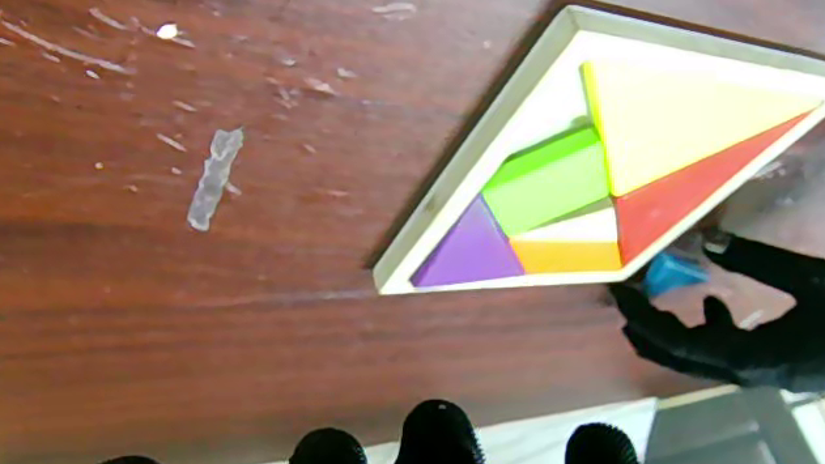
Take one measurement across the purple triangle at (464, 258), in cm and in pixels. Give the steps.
Real size ≈ 4.9 cm
Edges: (421, 287), (504, 233)
Size in the image = √((504 − 421)² + (287 − 233)²) = 99 px
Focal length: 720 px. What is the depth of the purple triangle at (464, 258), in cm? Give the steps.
Depth = focal length × real size ÷ size in the image = 720 × 4.9 ÷ 99 = 35.6 cm
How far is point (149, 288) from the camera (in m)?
0.292
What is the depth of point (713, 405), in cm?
94.7
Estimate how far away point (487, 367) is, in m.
0.531
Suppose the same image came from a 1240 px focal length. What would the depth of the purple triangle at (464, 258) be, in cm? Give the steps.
Depth = focal length × real size ÷ size in the image = 1240 × 4.9 ÷ 99 = 61.4 cm
